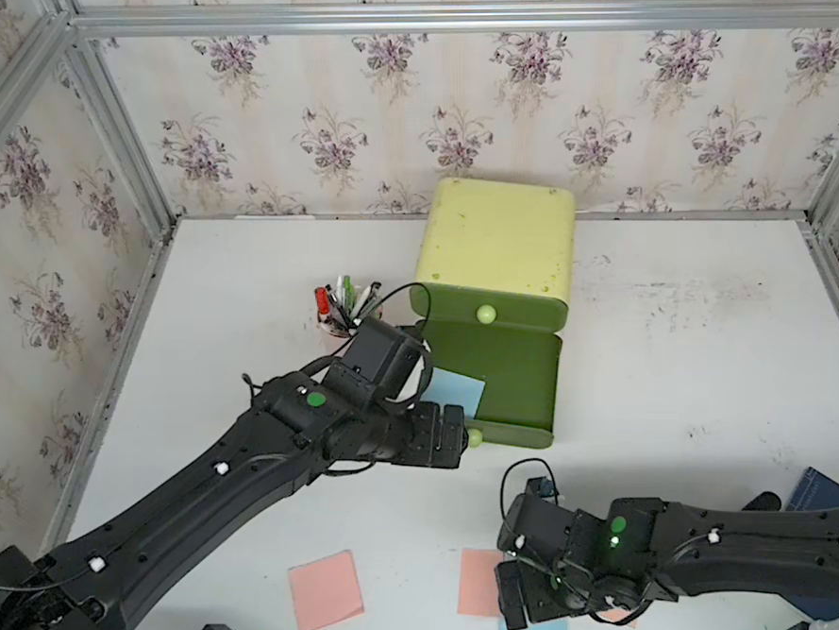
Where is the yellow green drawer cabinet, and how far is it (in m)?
(494, 256), 0.890 m
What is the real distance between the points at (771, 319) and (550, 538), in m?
0.648
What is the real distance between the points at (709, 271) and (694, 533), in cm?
68.6
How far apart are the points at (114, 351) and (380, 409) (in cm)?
65.3
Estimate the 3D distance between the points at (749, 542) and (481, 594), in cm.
40.9
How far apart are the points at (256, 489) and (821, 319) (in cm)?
93.9
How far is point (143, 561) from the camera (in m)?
0.439
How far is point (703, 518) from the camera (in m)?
0.557
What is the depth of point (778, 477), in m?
0.934
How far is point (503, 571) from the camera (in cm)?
74.5
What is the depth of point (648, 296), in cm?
112.6
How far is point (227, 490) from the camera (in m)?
0.490
